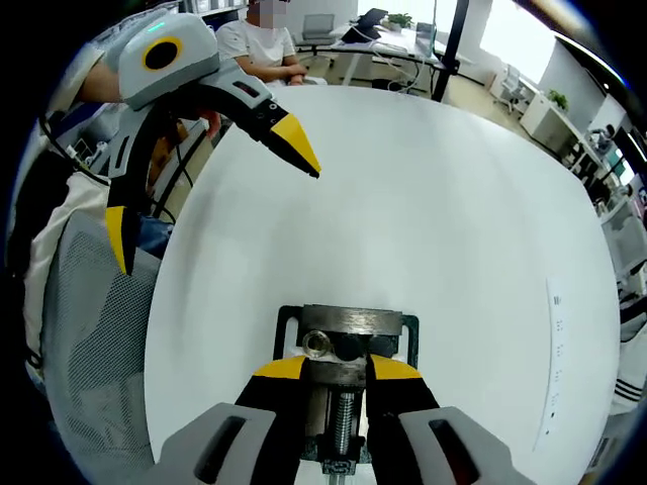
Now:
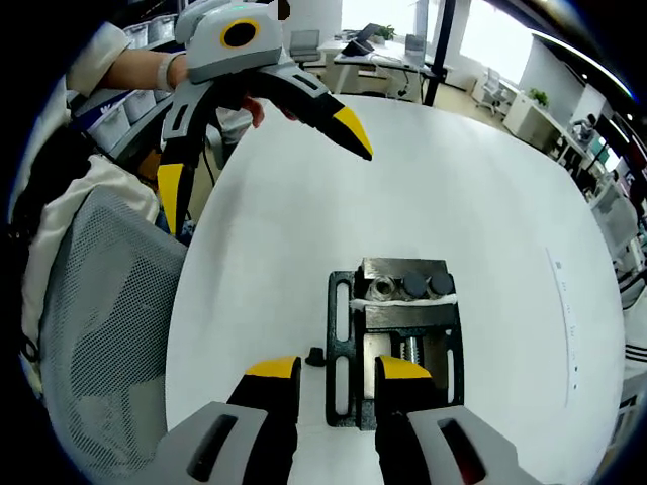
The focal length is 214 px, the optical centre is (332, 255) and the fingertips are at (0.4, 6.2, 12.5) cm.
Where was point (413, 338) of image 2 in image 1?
[350, 394]
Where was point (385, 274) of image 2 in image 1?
[323, 327]
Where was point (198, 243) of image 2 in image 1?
[170, 258]
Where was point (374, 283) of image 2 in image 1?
[307, 337]
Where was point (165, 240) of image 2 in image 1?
[139, 257]
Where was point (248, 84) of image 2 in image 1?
[195, 96]
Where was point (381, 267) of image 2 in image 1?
[323, 317]
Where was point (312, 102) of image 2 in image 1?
[250, 113]
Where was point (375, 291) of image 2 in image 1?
[307, 347]
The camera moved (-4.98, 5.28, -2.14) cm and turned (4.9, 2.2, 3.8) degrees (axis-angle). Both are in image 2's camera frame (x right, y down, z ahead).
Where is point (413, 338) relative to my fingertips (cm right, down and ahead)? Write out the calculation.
In image 1: (350, 394)
Lens distortion: too large to triangulate
Estimated depth ≈ 15.6 cm
Right of the camera ≈ 6.6 cm
Down from the camera ≈ 6.8 cm
Offset = (right, down, depth) - fingertips = (6.6, 6.8, 15.6) - (0.4, 6.2, 12.5) = (6.2, 0.6, 3.1) cm
Between the fingers? no
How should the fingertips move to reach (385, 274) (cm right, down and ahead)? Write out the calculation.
In image 1: (323, 327)
Lens distortion: small
Corrected for the turn = (323, 327) rotated by (-4.9, -2.2, -3.8) degrees = (320, 349)
Parallax in y = 349 - 274 = 75 px
Pixels from centre = 349 - 255 = 94 px
Depth = (focal length · move down - pixels from centre · move ahead) / parallax = (214 · 5.28 - 94 · (-2.14)) / 75 = (1129.92 - (-201.16)) / 75 = 1331.08 / 75 = 17.7 cm
Right of the camera = (x - centre x) · depth / focal length = (385 - 332) · 17.7 / 214 = 4.4 cm
Down from the camera = (y - centre y) · depth / focal length = (274 - 255) · 17.7 / 214 = 1.6 cm
Offset = (right, down, depth) - fingertips = (4.4, 1.6, 17.7) - (0.4, 6.2, 12.5) = (4.0, -4.6, 5.2) cm
Between the fingers? no
